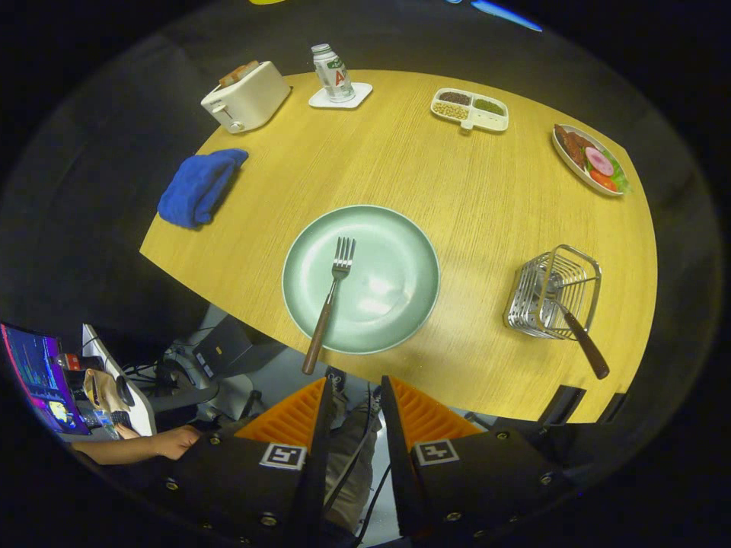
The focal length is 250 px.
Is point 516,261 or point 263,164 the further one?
point 263,164

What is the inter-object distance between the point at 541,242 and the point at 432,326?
22.7cm

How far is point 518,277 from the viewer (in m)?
0.299

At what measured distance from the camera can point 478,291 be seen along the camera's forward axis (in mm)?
312

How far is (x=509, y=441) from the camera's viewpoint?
0.189ft

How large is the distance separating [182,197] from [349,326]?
407 millimetres

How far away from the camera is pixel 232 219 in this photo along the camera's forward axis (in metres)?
0.408

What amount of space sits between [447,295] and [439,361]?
10.0 cm

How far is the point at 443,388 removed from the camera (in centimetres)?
28.6

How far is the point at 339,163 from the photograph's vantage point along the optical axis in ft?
1.315

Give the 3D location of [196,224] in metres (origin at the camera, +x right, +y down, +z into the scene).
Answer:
(-0.324, -0.116, 0.397)

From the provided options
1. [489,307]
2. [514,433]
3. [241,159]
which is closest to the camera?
[514,433]

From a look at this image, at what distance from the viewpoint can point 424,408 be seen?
0.100 metres

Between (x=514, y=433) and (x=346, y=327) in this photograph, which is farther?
(x=346, y=327)

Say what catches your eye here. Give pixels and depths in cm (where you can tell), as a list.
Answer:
- pale green plate [404,304]: 31.9 cm
- lit monitor [39,377]
- fork [328,301]: 31.9 cm
- spoon [579,339]

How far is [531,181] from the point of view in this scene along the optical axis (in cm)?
33.6

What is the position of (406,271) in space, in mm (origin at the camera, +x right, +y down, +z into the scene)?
(56, -4, 332)

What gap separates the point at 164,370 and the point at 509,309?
1766mm
